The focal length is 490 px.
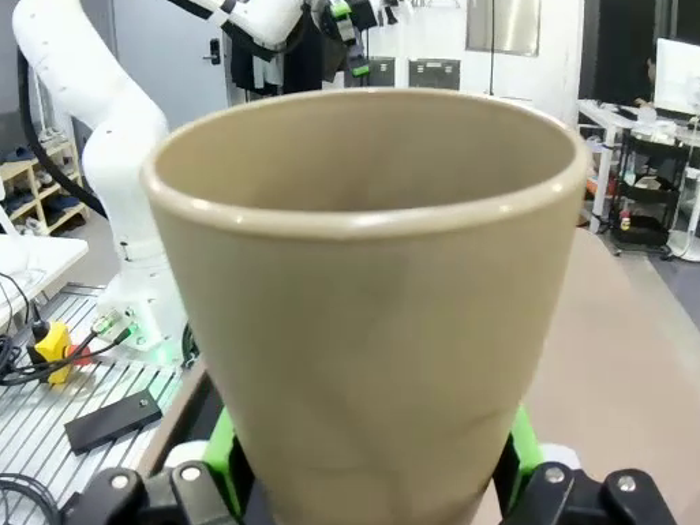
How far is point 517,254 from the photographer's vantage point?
0.06 m

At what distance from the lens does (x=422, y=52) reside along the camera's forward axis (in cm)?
378.2

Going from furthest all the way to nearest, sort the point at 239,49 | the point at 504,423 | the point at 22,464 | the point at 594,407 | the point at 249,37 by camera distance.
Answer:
the point at 239,49, the point at 249,37, the point at 22,464, the point at 594,407, the point at 504,423

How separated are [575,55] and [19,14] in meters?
4.18

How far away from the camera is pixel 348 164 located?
0.385ft

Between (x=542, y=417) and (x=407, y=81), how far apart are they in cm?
387.7

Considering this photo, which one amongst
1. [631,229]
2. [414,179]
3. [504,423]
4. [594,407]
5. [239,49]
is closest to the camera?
[504,423]

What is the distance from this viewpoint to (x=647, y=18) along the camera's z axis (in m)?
3.43

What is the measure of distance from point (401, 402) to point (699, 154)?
11.206 feet

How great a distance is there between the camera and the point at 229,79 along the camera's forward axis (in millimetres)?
3762

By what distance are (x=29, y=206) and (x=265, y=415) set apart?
10.743 ft

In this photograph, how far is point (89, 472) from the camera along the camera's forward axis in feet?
1.84

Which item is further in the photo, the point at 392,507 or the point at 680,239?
the point at 680,239

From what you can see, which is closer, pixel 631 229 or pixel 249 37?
pixel 249 37

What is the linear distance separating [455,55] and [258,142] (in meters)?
4.12

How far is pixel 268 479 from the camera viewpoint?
0.318ft

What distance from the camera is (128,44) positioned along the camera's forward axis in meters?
3.65

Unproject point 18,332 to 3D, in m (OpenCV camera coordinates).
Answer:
(-0.628, 0.131, 0.769)

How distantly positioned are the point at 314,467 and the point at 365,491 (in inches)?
0.46

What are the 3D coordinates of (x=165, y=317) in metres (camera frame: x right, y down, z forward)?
(-0.308, 0.091, 0.774)

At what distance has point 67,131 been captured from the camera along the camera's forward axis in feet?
10.13

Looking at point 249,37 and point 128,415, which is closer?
point 128,415

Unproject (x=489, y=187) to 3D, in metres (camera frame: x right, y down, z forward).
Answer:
(0.030, -0.016, 0.103)
